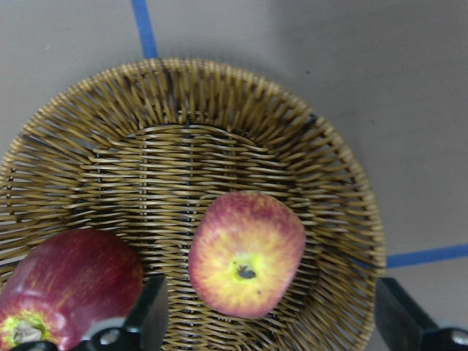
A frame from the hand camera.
(1) Find the true width of the apple located at 247,248.
[A] 27 millimetres
[B] 57 millimetres
Solution: B
(2) The apple located at 247,248 is how far from the camera?
[A] 173 millimetres
[B] 247 millimetres
[C] 352 millimetres
Solution: A
